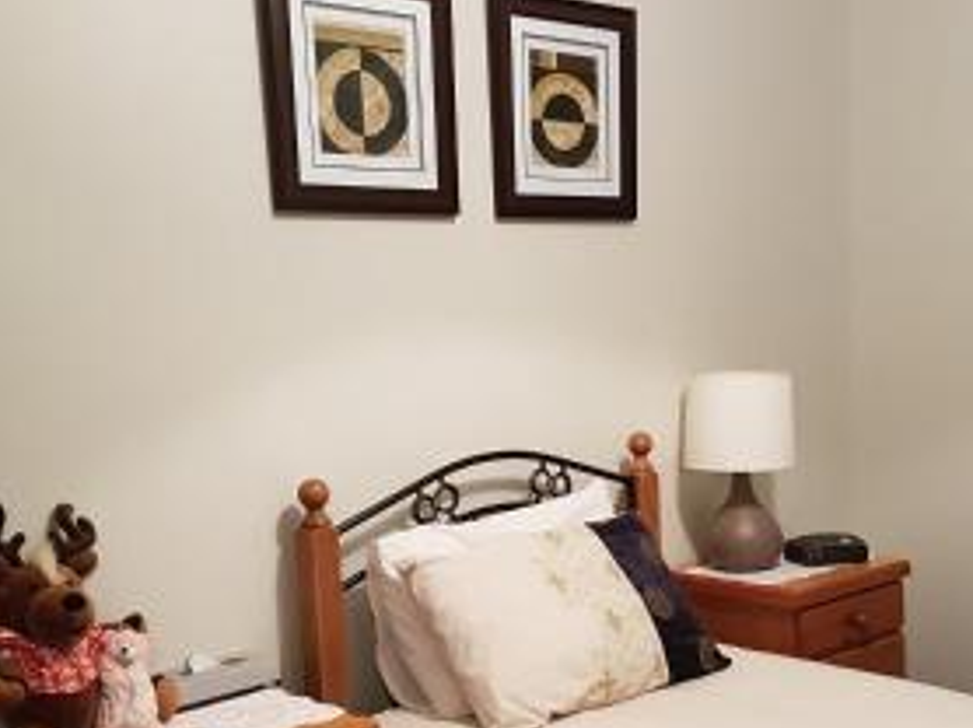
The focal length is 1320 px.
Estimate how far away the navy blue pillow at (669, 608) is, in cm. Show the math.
Edge pixels: (621, 513), (703, 676)
Real size ≈ 37.1 cm
Size in the image = √((703 − 621)² + (676 − 513)²) = 182 px
Depth = focal length × real size / size in the image = 1320 × 37.1 / 182 = 269.1 cm
